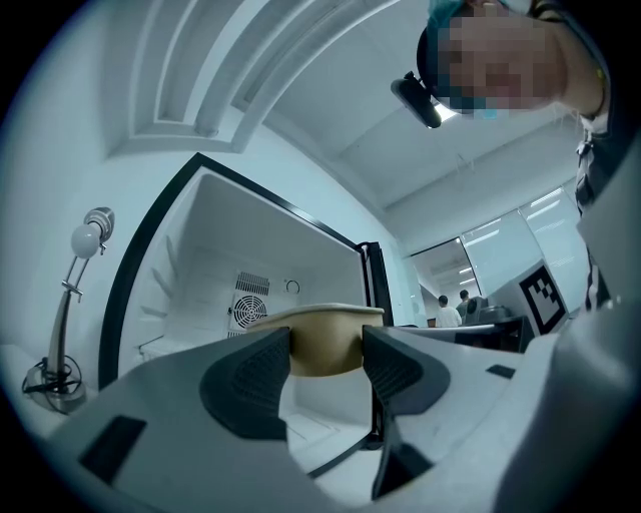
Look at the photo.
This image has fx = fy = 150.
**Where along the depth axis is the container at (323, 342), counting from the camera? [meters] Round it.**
about 0.1 meters

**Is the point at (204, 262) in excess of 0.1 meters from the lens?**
yes

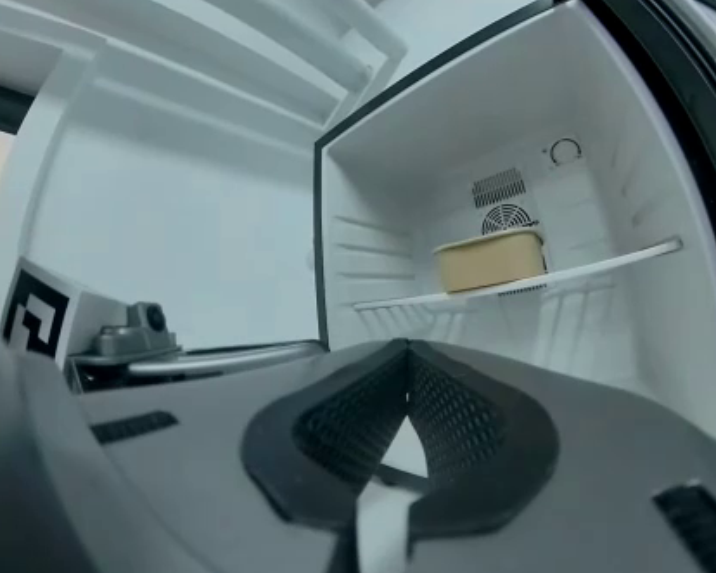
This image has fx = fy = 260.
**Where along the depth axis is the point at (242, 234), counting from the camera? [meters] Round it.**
about 0.8 meters

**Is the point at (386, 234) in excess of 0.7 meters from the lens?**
no

